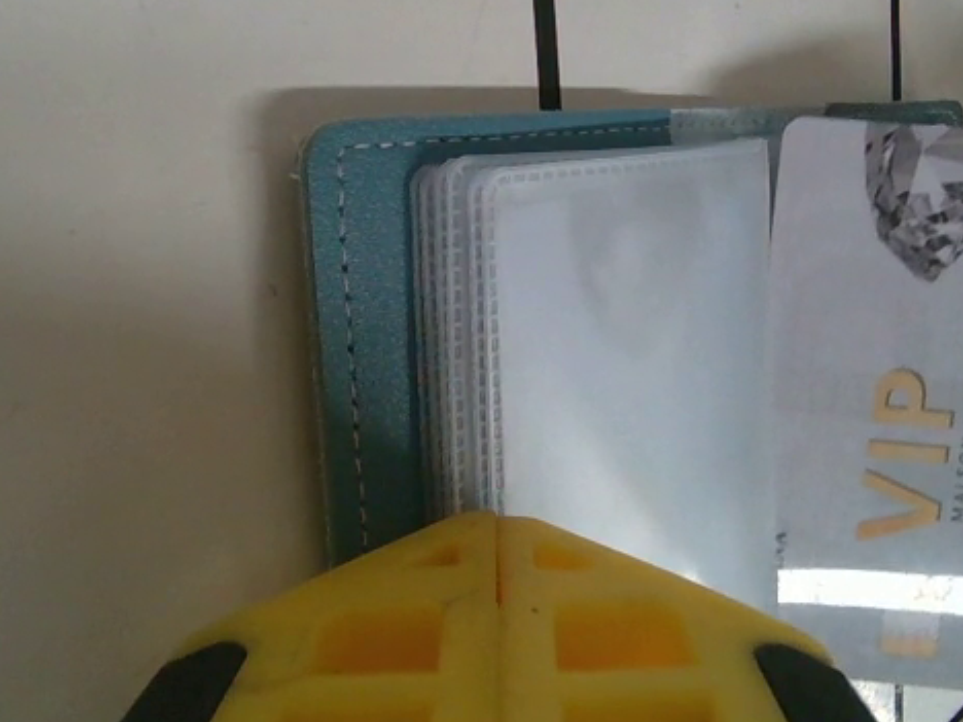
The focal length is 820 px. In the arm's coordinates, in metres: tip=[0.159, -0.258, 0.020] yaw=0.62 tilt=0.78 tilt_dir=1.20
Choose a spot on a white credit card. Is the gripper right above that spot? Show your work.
White credit card: at (943, 443)
Where the gripper would land: (425, 526)
Offset right in the picture ≈ 0.075 m
Offset up in the picture ≈ 0.005 m
Picture right, in the arm's axes = (cos(yaw), sin(yaw)) = (cos(0.62), sin(0.62)) = (0.814, 0.581)
Picture up, in the arm's axes = (-sin(yaw), cos(yaw)) = (-0.581, 0.814)
Move = offset right × picture right + offset up × picture up = 0.075 × (0.814, 0.581) + 0.005 × (-0.581, 0.814) = (0.058, 0.048) m
Goal = tip + move = (0.159, -0.258) + (0.058, 0.048) = (0.217, -0.210) m
Distance to move = √(0.058² + 0.048²) = 0.075 m
Lined up (within 0.02 m)? 0.075 ≥ 0.02, so no
